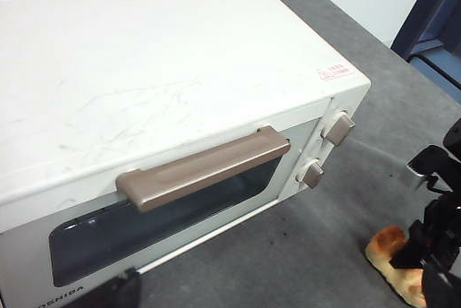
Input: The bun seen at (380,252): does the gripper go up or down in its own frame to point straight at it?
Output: down
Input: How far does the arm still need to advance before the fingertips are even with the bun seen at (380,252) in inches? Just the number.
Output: 13.7
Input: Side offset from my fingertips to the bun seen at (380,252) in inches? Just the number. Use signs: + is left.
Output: -4.8
